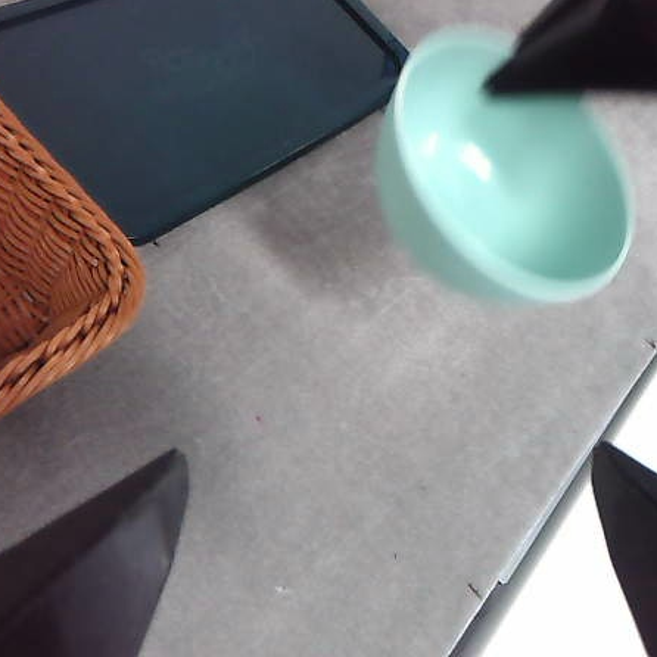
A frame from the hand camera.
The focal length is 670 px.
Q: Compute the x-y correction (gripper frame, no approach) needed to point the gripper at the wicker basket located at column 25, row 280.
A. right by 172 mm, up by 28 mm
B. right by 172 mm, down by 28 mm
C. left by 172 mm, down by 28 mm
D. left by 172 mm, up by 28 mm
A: C. left by 172 mm, down by 28 mm
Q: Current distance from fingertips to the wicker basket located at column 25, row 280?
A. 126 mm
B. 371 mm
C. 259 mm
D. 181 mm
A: C. 259 mm
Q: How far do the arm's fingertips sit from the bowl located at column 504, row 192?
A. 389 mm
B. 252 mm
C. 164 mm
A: B. 252 mm
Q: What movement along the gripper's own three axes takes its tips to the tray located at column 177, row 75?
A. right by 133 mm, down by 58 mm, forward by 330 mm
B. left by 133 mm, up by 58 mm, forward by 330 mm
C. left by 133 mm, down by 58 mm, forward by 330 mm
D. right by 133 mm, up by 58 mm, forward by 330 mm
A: B. left by 133 mm, up by 58 mm, forward by 330 mm
